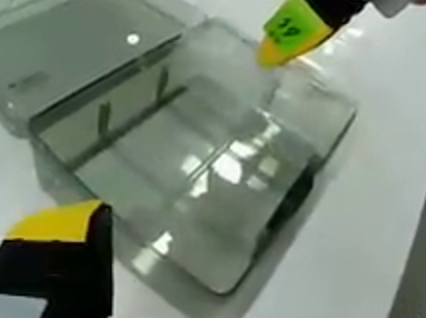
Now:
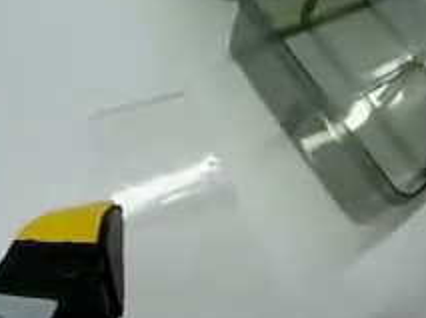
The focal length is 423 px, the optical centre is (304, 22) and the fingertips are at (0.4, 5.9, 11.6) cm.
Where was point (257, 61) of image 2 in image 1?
[63, 192]
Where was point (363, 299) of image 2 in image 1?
out of view
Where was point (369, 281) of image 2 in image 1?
out of view
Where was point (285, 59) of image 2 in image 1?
[81, 189]
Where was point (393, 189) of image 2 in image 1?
[211, 291]
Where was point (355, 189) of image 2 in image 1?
[188, 294]
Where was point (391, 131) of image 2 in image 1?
[211, 226]
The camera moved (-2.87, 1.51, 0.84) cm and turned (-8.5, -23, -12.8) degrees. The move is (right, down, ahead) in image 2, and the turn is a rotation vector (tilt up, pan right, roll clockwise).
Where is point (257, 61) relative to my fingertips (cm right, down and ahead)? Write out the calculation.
Same point in image 1: (63, 192)
Lens distortion: too large to triangulate
Depth by eye ≈ 18.9 cm
Right of the camera = (x − centre x) × depth / focal length = (257 − 304) × 18.9 / 423 = -2.1 cm
Down from the camera = (y − centre y) × depth / focal length = (61 − 22) × 18.9 / 423 = 1.7 cm
Offset = (right, down, depth) − fingertips = (-2.1, 1.7, 18.9) − (0.4, 5.9, 11.6) = (-2.5, -4.2, 7.3) cm
Would closing now pinch that exact spot? no
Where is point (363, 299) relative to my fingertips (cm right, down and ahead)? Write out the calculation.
Same point in image 1: out of view, so can't triangulate
Depth by eye ≈ 15.1 cm
Right of the camera ≈ 2.5 cm
Down from the camera ≈ 11.8 cm
Offset = (right, down, depth) − fingertips = (2.5, 11.8, 15.1) − (0.4, 5.9, 11.6) = (2.1, 5.9, 3.5) cm
Would closing now pinch that exact spot? no
